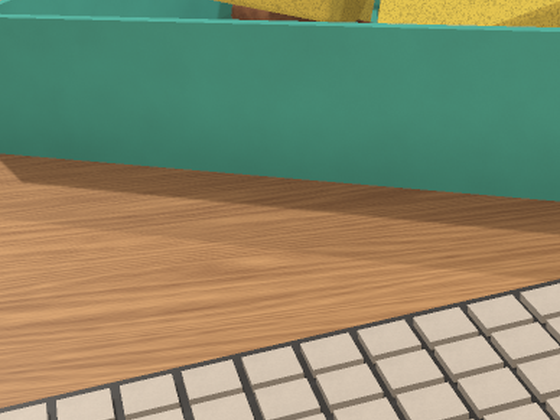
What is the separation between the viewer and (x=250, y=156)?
50.8 cm

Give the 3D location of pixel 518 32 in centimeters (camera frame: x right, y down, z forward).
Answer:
(9.7, -7.2, 42.6)

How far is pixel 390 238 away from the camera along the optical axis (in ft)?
1.431

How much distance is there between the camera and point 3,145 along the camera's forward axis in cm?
57.2

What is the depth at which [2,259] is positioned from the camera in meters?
0.459

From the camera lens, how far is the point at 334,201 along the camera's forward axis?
47.5 centimetres

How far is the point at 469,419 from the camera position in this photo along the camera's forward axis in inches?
11.83

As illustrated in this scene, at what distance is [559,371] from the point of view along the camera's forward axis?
0.311m

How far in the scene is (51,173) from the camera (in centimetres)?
54.2

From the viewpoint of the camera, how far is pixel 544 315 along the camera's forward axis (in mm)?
339
